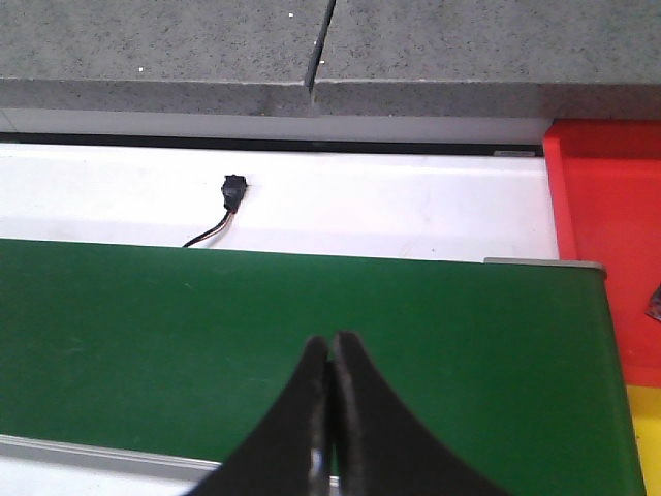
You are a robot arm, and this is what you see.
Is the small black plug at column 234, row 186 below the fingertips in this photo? no
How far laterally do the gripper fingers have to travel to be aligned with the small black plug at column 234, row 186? 98 mm to the left
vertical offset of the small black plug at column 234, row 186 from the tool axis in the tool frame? 60 mm down
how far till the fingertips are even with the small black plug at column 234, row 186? 393 mm
